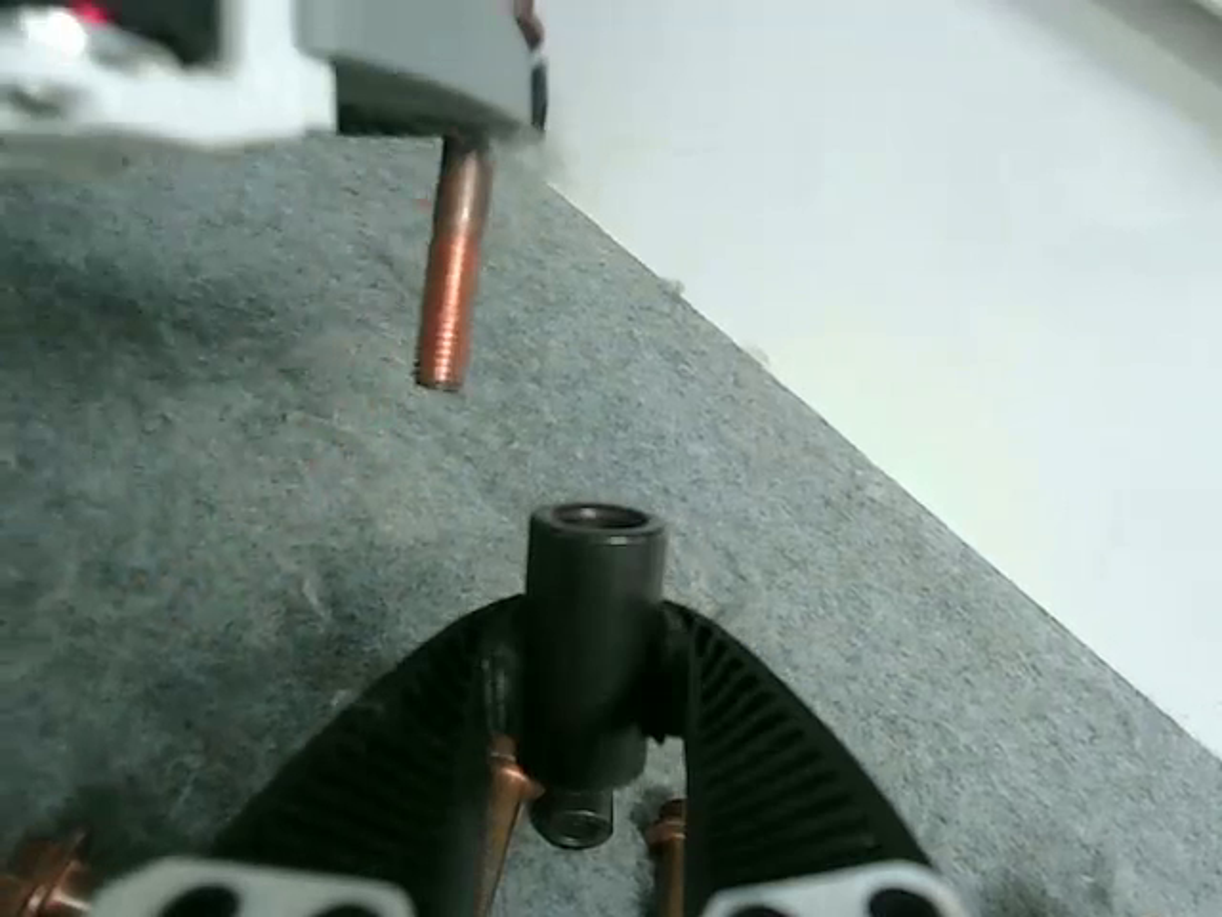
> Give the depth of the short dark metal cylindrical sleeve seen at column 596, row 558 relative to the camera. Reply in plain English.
The short dark metal cylindrical sleeve seen at column 596, row 558 lies at roughly 0.120 metres from the camera.
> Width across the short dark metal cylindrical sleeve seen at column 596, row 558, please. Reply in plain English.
The short dark metal cylindrical sleeve seen at column 596, row 558 has a width of 0.019 metres.
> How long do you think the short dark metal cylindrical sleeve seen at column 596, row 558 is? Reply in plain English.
The estimated length of the short dark metal cylindrical sleeve seen at column 596, row 558 is 0.042 metres.
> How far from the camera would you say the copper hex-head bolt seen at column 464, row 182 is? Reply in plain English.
Seen from the camera, the copper hex-head bolt seen at column 464, row 182 lies at a depth of 0.148 metres.
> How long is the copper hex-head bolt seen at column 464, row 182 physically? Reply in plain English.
Based on the photo, the length of the copper hex-head bolt seen at column 464, row 182 is estimated at 0.042 metres.
